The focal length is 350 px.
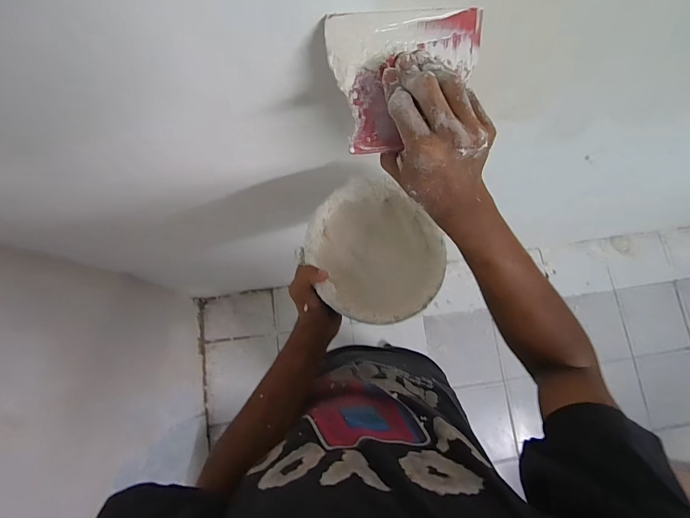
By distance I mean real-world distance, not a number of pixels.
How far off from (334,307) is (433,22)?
1.012ft

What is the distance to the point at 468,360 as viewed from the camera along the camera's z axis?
1330mm

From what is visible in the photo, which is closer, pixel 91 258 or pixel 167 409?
pixel 91 258

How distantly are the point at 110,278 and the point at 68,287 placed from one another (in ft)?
0.327

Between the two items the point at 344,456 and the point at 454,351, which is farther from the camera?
the point at 454,351

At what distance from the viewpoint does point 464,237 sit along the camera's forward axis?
12.51 inches

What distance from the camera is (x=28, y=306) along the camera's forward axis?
2.427 feet

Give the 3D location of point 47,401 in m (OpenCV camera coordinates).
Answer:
(-0.623, 0.301, 0.796)

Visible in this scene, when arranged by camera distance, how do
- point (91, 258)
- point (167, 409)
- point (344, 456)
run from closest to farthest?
point (344, 456) → point (91, 258) → point (167, 409)

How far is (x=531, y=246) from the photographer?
1398mm

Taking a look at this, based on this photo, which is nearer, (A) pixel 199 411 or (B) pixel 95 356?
(B) pixel 95 356

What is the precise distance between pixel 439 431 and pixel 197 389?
3.718 ft

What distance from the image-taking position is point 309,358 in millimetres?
448

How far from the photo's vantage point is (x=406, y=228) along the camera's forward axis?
508mm

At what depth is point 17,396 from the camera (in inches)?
29.15

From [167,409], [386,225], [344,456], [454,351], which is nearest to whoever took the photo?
[344,456]

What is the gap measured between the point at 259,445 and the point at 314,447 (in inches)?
5.44

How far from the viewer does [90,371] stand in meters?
0.880

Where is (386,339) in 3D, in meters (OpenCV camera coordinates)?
(0.173, 0.315, 1.371)

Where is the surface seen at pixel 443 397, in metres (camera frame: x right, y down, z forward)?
(0.139, 0.190, 0.472)

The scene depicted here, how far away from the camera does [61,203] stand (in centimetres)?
76.1

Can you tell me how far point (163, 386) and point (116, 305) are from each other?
0.281 metres

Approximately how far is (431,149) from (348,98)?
8.4 cm
